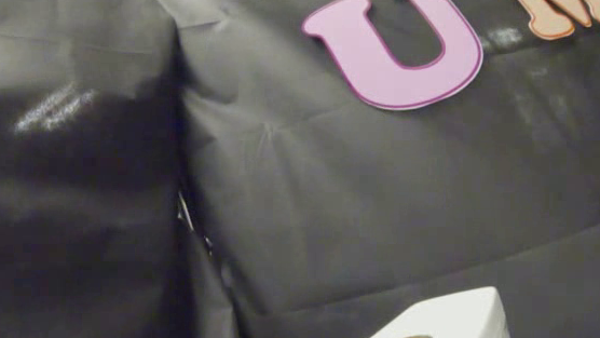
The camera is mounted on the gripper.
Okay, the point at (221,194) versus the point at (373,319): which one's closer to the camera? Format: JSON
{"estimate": "point at (373,319)"}
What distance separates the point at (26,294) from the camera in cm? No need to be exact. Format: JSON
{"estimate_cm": 29}
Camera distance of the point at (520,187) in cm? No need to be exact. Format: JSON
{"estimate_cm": 49}
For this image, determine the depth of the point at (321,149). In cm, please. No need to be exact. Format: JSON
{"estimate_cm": 63}
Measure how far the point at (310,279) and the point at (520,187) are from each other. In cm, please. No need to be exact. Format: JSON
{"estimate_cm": 40}
